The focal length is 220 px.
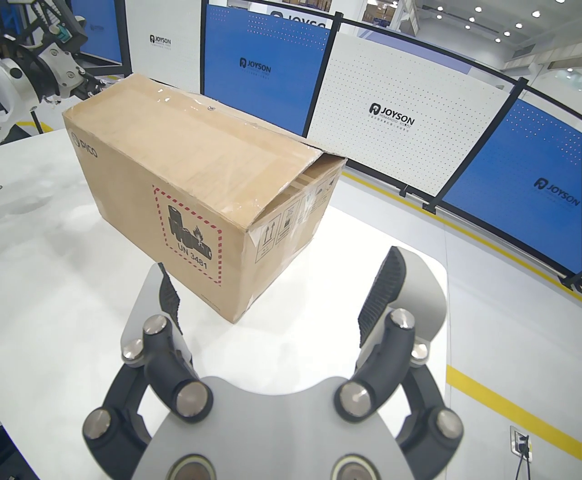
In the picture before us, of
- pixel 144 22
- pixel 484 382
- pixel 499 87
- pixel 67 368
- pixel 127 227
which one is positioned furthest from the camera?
pixel 144 22

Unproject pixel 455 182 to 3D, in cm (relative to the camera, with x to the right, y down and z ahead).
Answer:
(166.3, -59.9, 198.0)

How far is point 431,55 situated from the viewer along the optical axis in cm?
157.6

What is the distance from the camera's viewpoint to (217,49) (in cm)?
224.3

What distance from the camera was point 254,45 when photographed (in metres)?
2.08

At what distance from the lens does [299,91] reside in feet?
7.10

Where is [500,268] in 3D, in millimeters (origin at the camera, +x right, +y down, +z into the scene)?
(1809, 184, 1689)

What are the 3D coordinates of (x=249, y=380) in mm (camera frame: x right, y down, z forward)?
(-35, 154, 254)

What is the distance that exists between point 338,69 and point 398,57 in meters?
0.52

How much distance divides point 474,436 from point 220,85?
343.6 cm

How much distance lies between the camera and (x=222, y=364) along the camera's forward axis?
0.26 metres

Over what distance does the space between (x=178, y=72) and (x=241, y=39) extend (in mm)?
972

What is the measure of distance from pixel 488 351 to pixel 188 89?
373.0cm

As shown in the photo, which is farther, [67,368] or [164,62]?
[164,62]

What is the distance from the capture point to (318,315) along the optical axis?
324 mm

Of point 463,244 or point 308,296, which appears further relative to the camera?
point 463,244

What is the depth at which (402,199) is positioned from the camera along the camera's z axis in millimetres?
2119

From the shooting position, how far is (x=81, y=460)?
0.591 ft

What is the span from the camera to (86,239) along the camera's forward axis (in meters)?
0.33

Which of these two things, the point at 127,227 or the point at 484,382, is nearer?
the point at 127,227

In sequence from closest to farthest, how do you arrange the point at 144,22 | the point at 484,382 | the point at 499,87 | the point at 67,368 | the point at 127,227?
1. the point at 67,368
2. the point at 127,227
3. the point at 484,382
4. the point at 499,87
5. the point at 144,22

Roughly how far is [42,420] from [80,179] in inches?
16.49

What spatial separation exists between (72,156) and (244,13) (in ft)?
8.33
